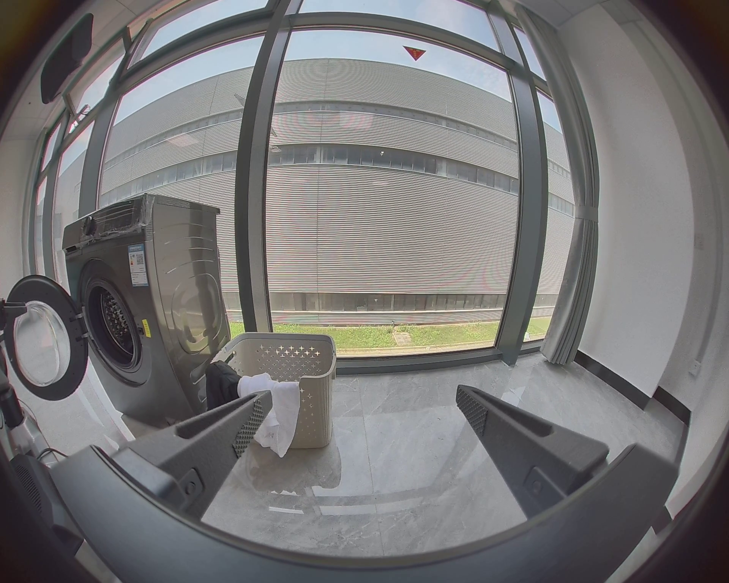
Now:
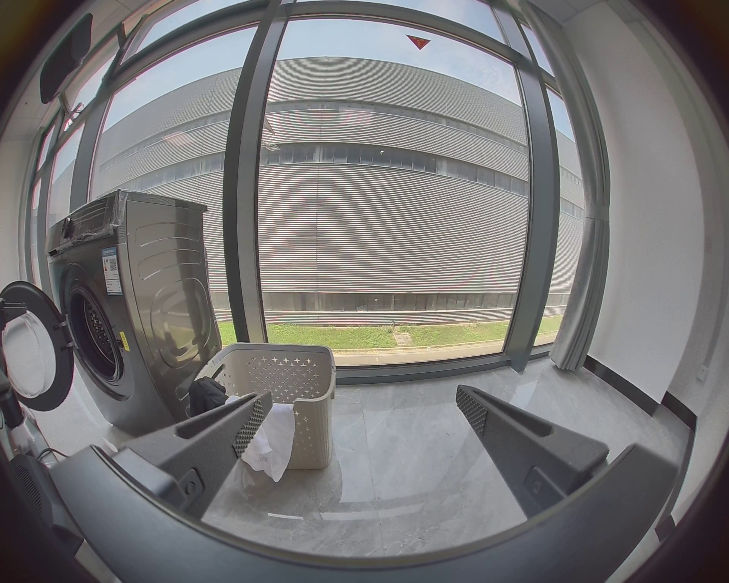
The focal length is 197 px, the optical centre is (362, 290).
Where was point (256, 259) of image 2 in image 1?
[264, 259]
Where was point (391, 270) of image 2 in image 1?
[387, 268]
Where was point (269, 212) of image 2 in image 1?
[273, 212]
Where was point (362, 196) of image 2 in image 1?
[361, 200]
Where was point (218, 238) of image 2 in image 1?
[229, 239]
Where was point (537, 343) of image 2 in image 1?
[527, 339]
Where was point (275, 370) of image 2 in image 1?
[281, 357]
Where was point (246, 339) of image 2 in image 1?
[255, 331]
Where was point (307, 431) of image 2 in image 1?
[310, 408]
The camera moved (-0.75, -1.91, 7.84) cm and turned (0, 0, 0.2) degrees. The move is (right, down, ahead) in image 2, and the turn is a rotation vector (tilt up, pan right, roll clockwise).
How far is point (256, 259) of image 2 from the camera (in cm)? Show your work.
Same point in image 1: (264, 259)
Lens distortion: too large to triangulate
Estimated depth ≈ 76.6 cm
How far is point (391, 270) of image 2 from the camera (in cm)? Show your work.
Same point in image 1: (387, 268)
Lens distortion: small
Corrected for the turn = (387, 268) rotated by (0, 0, -0.2) degrees = (387, 268)
Shift in x = 387 - 391 = -4 px, too small to triangulate
Estimated depth ≈ 84.0 cm
